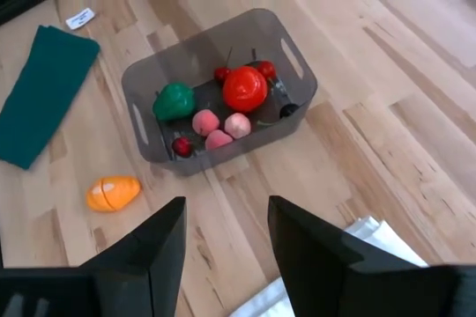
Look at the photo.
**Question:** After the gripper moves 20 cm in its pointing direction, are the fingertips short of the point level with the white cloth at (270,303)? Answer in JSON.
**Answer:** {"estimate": false}

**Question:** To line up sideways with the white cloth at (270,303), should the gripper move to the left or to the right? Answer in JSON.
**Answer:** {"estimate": "right"}

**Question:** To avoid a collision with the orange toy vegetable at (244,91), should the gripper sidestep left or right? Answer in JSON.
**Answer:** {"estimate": "left"}

